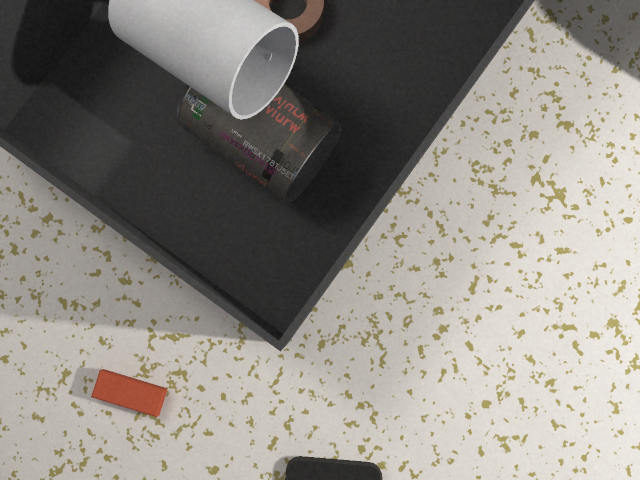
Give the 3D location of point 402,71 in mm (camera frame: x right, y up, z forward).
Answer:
(70, 142, 601)

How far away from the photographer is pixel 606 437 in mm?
573

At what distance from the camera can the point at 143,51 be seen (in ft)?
1.603

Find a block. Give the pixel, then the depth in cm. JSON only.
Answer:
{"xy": [129, 392], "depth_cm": 56.1}

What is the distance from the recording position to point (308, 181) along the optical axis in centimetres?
56.9

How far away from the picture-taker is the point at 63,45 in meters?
0.591

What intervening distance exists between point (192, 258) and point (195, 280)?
121 millimetres

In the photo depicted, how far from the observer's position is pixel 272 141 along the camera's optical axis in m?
0.519

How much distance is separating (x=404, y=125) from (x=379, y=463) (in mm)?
276

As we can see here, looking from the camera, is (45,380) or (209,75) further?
(45,380)

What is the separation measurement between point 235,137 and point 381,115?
137mm

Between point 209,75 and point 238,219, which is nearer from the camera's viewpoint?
point 209,75

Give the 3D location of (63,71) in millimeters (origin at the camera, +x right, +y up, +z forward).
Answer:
(-215, 141, 598)

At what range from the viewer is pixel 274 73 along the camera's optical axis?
0.510 metres

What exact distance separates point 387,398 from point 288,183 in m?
0.193

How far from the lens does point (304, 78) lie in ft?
1.966

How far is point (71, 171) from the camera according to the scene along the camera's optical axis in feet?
1.933
